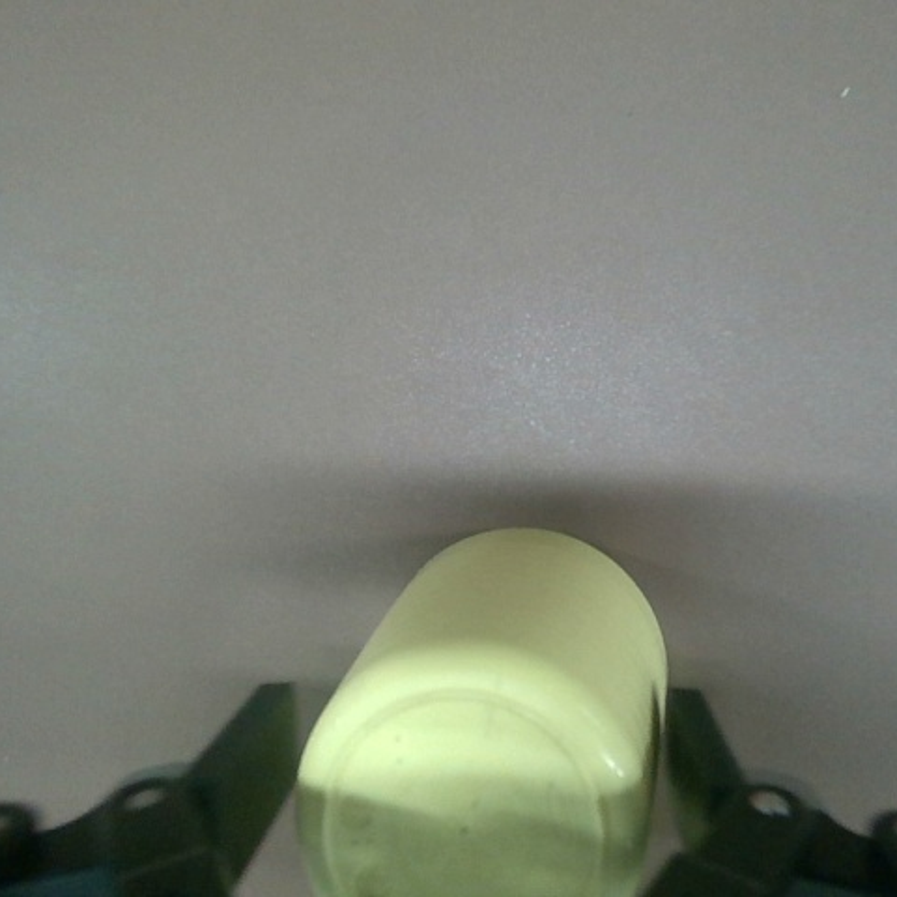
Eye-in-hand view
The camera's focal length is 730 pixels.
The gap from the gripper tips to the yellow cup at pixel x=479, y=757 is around 6.3 centimeters.
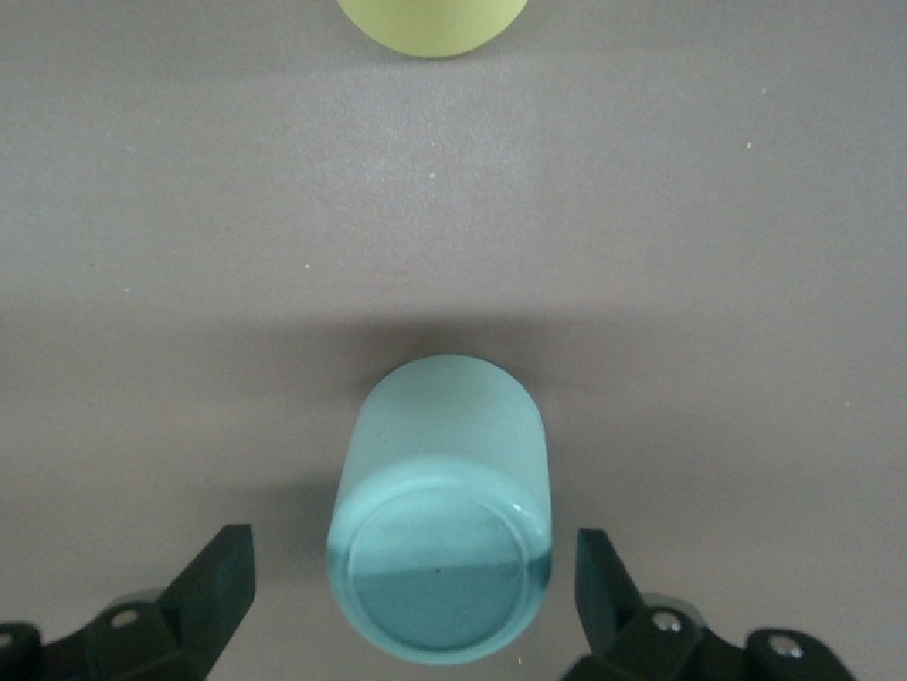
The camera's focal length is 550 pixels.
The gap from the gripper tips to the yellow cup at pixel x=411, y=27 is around 16.3 centimeters.
